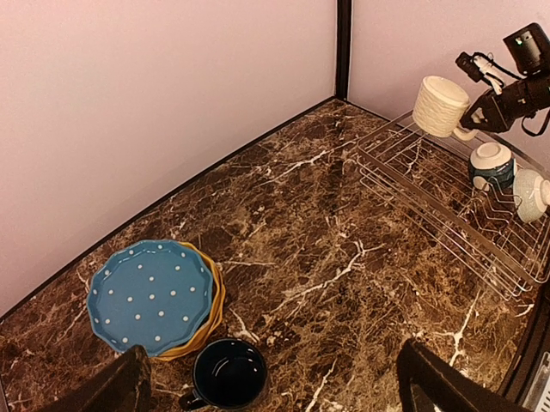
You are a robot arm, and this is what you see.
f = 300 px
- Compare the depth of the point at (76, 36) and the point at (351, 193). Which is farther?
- the point at (351, 193)
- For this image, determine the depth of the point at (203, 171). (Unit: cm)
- 67.1cm
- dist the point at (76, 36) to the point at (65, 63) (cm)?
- 4.7cm
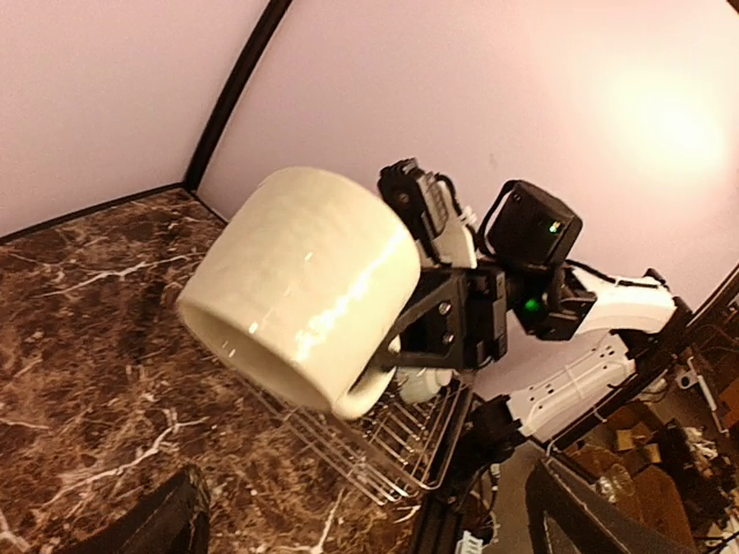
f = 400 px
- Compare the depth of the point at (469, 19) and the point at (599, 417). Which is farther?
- the point at (599, 417)
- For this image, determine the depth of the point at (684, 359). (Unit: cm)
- 59.9cm
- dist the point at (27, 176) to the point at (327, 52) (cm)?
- 55.3cm
